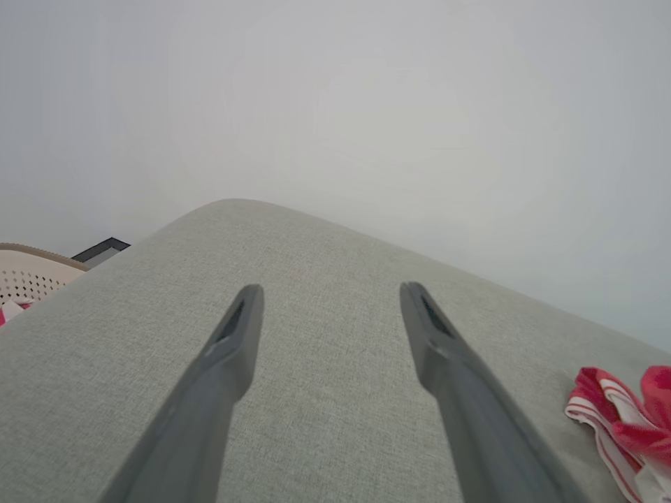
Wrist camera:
[INFO] the spot at x=134, y=426 range from camera: 7.8 inches
[INFO] Distance (the spot at x=0, y=446, the spot at x=362, y=447): 8.1 inches
[INFO] distance from camera to the spot at x=167, y=287: 11.6 inches
[INFO] farther item, the spot at x=430, y=425 vs the spot at x=328, y=262: the spot at x=328, y=262
[INFO] the spot at x=0, y=446 depth from viewpoint: 6.8 inches
[INFO] the spot at x=173, y=349 distance from viewpoint: 9.7 inches
